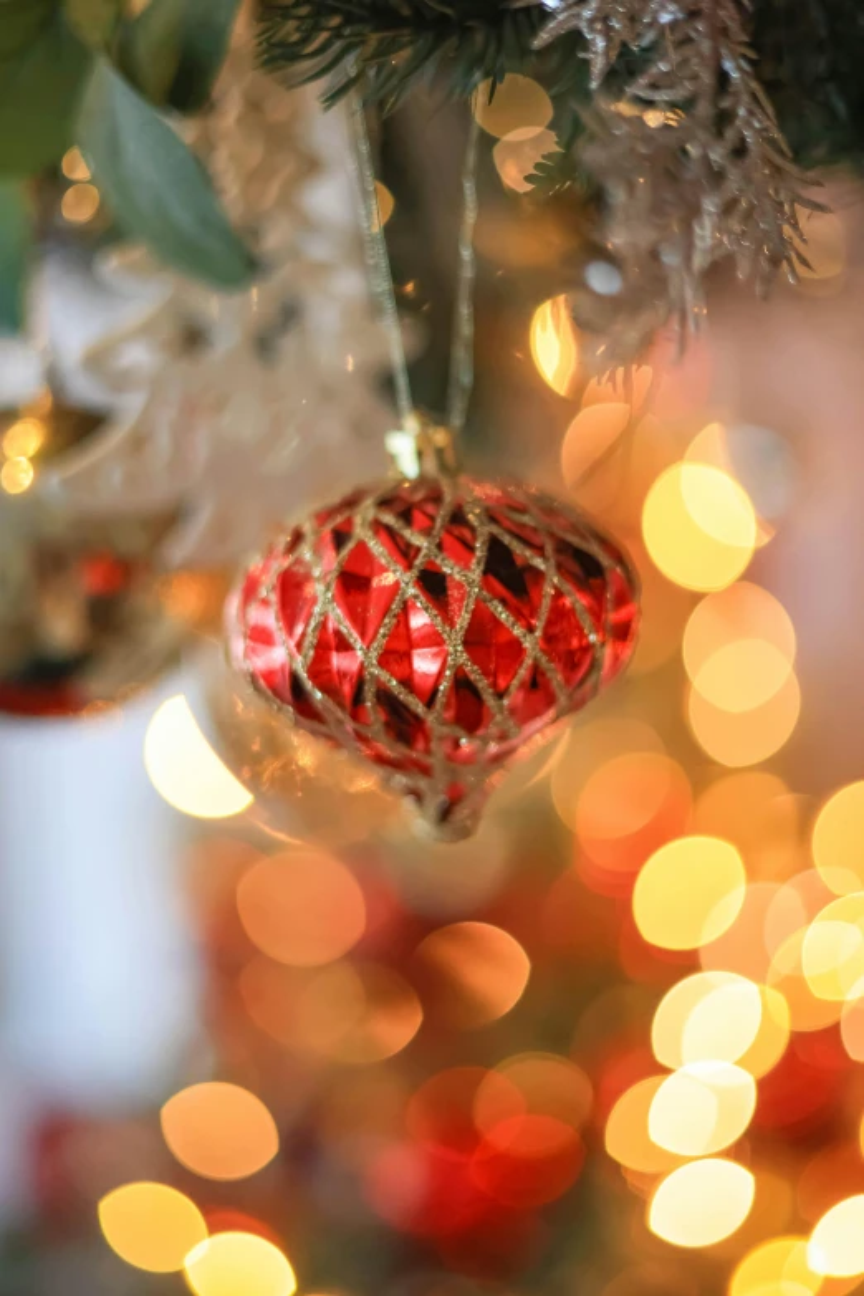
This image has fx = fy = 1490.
> Estimate the actual length of the hanging ornament loop at (432,588). Give it in inches.
5.8 inches
> Measure the width of the hanging ornament loop at (432,588) from the image. Give it in inches.
3.2 inches
> Find the distance between the green leaf at (158,184) and the camera. Give it in inches.
11.6 inches
> From where this photo was taken, how far away is the hanging ornament loop at (432,588) (inches)?
11.4 inches
